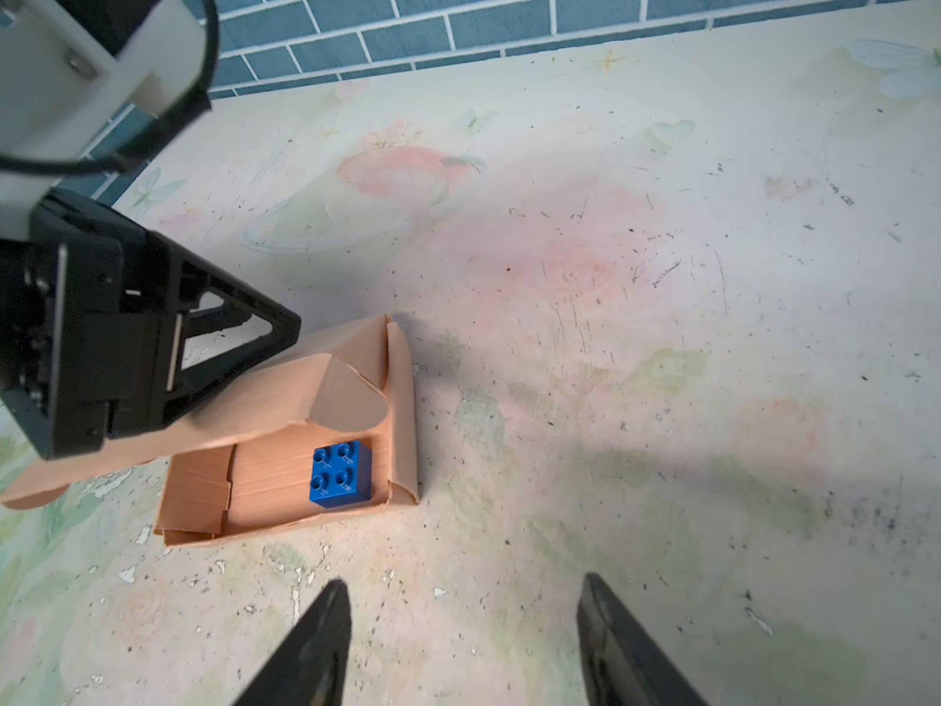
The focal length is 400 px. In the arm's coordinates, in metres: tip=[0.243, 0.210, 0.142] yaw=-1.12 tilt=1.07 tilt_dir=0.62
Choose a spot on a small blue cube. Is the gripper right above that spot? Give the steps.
Small blue cube: pixel (340, 474)
Spot straight below the gripper: (531, 621)
Offset right in the image ≈ -0.105 m
Offset up in the image ≈ 0.073 m
Image right, in the arm's axes = (cos(yaw), sin(yaw)) = (cos(-1.12), sin(-1.12)) = (0.436, -0.900)
Image up, in the arm's axes = (-sin(yaw), cos(yaw)) = (0.900, 0.436)
Move = offset right × image right + offset up × image up = -0.105 × (0.436, -0.900) + 0.073 × (0.900, 0.436) = (0.020, 0.126) m
New position = tip + move = (0.243, 0.210) + (0.020, 0.126) = (0.263, 0.336) m
Distance to move = √(0.020² + 0.126²) = 0.128 m
Lined up (within 0.02 m)? 0.128 ≥ 0.02, so no
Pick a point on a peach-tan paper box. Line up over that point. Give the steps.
Peach-tan paper box: pixel (261, 489)
Spot straight below the gripper: (531, 621)
Offset right in the image ≈ -0.179 m
Offset up in the image ≈ 0.078 m
Image right, in the arm's axes = (cos(yaw), sin(yaw)) = (cos(-1.12), sin(-1.12)) = (0.436, -0.900)
Image up, in the arm's axes = (-sin(yaw), cos(yaw)) = (0.900, 0.436)
Move = offset right × image right + offset up × image up = -0.179 × (0.436, -0.900) + 0.078 × (0.900, 0.436) = (-0.008, 0.195) m
New position = tip + move = (0.243, 0.210) + (-0.008, 0.195) = (0.235, 0.405) m
Distance to move = √((-0.008)² + 0.195²) = 0.195 m
Lined up before moving (within 0.02 m)? 0.195 ≥ 0.02, so no
